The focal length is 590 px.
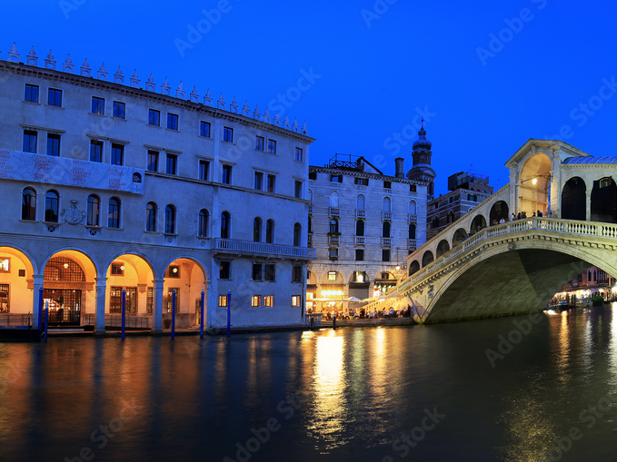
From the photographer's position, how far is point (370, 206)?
165 feet

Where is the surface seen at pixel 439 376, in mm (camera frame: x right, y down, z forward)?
(3638, 4037, 16385)

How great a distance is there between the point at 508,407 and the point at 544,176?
29176mm

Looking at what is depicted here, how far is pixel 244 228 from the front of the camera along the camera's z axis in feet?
115

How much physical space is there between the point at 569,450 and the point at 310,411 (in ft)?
16.2

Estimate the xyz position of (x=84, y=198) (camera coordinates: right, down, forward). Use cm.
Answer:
(-1118, -163, 2977)

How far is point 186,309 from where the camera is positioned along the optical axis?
3656cm

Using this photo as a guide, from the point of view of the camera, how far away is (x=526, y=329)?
33390 millimetres

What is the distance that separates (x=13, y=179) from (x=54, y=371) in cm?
1410

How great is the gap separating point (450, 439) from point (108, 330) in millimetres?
25533

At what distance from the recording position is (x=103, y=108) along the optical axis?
100ft

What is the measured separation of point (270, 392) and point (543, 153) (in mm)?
28173

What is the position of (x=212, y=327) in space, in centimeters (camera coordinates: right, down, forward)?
(-528, 529, 3267)

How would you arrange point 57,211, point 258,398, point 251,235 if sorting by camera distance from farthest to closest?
point 251,235 > point 57,211 > point 258,398

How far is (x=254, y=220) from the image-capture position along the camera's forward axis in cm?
3585

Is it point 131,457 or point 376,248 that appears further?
point 376,248

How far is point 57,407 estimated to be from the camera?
12.2 metres

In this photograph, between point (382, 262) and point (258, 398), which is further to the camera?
point (382, 262)

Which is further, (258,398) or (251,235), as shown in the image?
(251,235)

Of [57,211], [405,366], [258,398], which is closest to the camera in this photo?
[258,398]

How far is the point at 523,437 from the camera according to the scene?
32.0 feet

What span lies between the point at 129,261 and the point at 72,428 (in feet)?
85.3

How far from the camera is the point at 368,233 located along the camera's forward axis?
50223 millimetres
